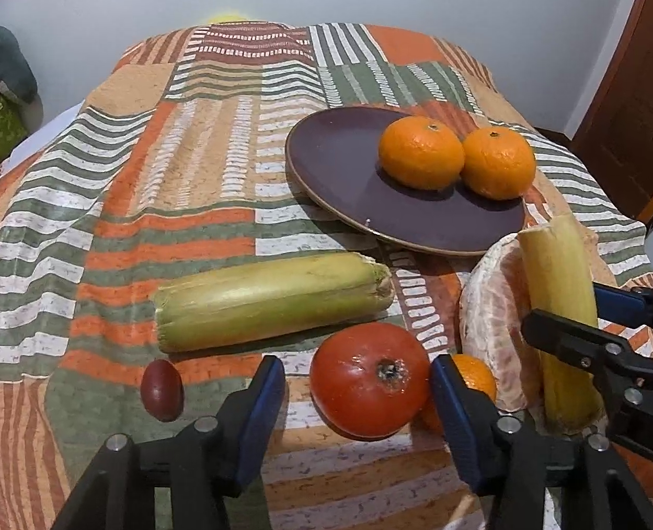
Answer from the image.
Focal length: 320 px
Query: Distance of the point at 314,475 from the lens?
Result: 10.9 centimetres
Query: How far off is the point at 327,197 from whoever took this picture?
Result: 19.1 centimetres
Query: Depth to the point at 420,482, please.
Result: 10.4 centimetres
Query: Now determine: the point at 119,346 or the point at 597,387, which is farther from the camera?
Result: the point at 119,346
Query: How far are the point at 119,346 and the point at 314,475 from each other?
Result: 11.6 centimetres
